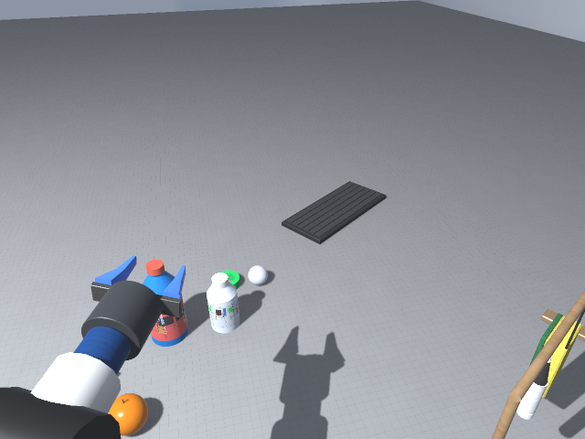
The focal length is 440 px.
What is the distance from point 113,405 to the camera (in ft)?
2.18

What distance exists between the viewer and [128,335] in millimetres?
407

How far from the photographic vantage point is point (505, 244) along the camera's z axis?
1.08 metres

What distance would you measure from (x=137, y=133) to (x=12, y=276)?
33.58 inches

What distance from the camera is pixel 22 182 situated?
4.556ft

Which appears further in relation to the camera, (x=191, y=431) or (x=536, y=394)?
(x=191, y=431)

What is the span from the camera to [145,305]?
0.43 meters

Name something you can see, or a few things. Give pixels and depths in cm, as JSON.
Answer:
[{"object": "keyboard", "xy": [333, 211], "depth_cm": 118.8}, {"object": "ball", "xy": [258, 275], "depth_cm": 94.2}, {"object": "bottle", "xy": [223, 304], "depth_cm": 81.2}, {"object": "marker", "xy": [534, 394], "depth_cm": 46.9}]

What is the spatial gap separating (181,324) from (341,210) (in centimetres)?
54.8

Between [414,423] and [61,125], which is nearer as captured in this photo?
[414,423]

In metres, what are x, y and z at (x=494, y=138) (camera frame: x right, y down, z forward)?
(0.750, -0.300, 1.638)

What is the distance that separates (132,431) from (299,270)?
47.7cm

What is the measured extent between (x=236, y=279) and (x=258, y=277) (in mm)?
51

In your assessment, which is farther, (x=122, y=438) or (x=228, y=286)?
(x=228, y=286)

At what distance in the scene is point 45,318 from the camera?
89.0 centimetres

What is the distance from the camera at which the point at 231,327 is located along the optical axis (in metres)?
0.85

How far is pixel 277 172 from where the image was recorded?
1426 mm

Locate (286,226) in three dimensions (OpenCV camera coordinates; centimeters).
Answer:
(-1.5, 1.8, 114.9)
